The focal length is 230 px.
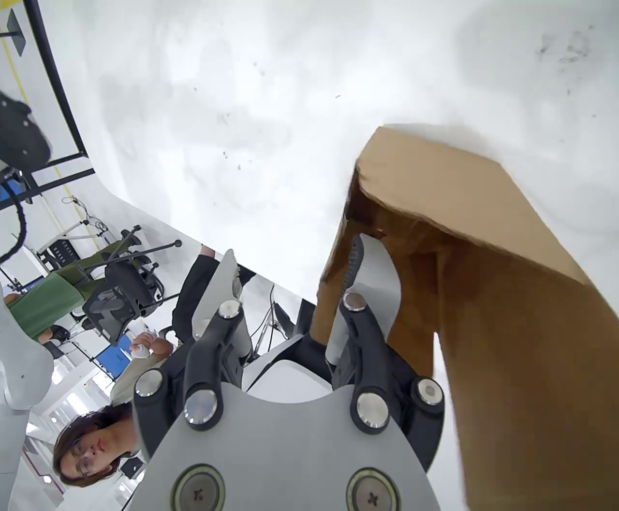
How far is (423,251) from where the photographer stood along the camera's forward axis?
0.594ft

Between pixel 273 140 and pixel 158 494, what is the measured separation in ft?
0.74

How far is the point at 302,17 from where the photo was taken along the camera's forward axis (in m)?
0.15

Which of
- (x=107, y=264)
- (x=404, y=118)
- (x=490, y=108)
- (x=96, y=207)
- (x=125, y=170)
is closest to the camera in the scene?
(x=490, y=108)

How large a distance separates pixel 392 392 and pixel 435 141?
155mm

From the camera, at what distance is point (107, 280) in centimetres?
159.5

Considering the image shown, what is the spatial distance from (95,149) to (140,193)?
0.12 meters

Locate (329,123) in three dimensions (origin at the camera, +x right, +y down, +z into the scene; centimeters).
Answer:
(2.9, -9.9, 17.8)

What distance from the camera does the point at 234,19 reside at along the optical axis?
169 mm

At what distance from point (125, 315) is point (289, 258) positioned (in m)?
1.96

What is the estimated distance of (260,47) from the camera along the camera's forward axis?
17.2 centimetres

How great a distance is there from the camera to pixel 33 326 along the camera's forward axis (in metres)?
1.41

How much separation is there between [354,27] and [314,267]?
0.700ft

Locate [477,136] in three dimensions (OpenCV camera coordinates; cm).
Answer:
(11.6, -7.1, 13.3)

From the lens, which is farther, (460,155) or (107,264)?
(107,264)

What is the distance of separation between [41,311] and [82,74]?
1844mm

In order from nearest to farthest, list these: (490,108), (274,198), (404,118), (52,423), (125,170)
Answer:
1. (490,108)
2. (404,118)
3. (274,198)
4. (125,170)
5. (52,423)

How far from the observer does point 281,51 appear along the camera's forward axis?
0.17m

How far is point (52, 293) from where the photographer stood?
1489 millimetres

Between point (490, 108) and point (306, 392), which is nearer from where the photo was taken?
point (490, 108)

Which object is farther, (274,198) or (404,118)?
(274,198)

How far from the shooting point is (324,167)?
0.20 meters

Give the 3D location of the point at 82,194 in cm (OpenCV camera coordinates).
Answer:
(-199.2, -54.0, 219.6)
